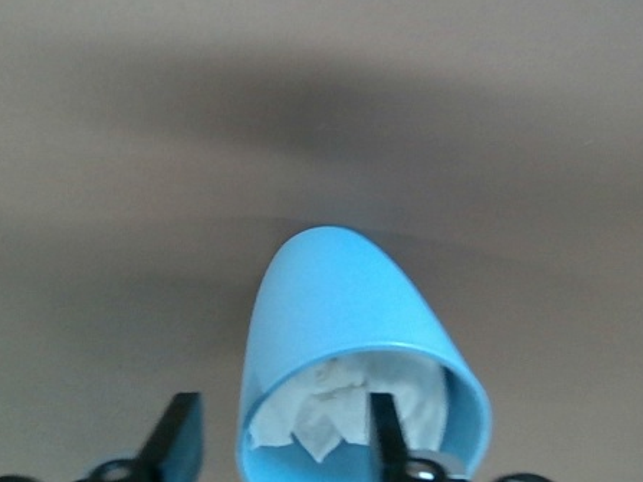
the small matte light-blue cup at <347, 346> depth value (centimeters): 16
